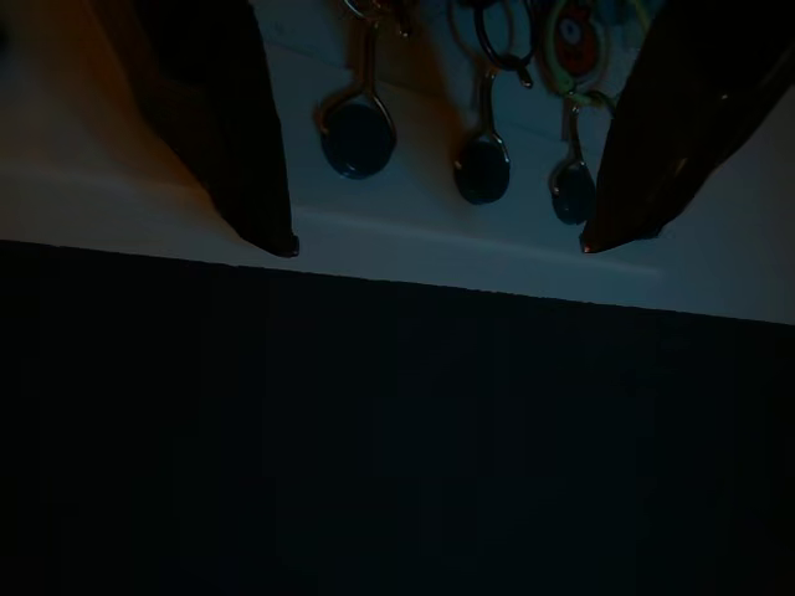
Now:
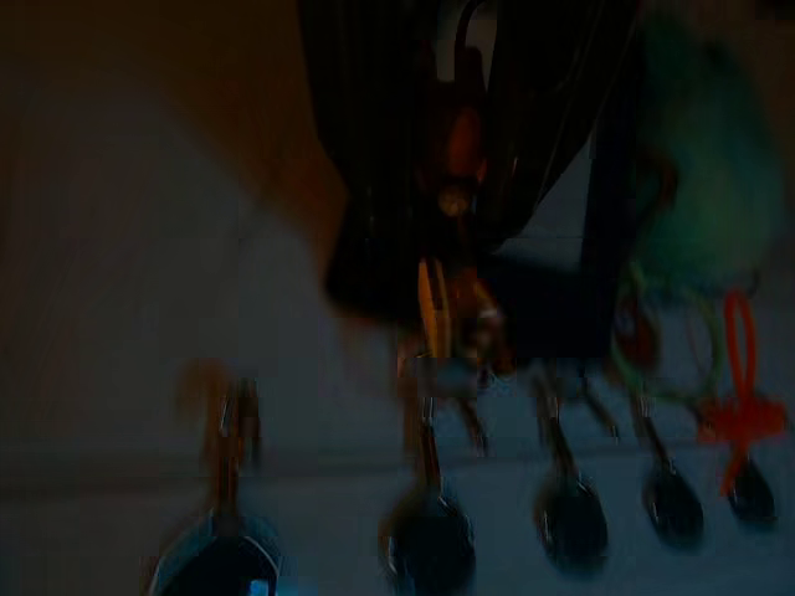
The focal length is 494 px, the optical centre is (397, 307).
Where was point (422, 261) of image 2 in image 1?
out of view
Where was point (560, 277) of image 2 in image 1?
out of view
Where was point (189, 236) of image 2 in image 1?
out of view
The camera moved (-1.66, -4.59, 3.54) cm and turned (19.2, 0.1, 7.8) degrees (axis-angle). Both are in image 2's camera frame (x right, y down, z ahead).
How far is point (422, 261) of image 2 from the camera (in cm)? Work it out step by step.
Match in image 1: out of view, so can't triangulate
Depth ≈ 9.7 cm
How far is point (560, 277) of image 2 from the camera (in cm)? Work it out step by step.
Match in image 1: out of view, so can't triangulate
Depth ≈ 12.8 cm
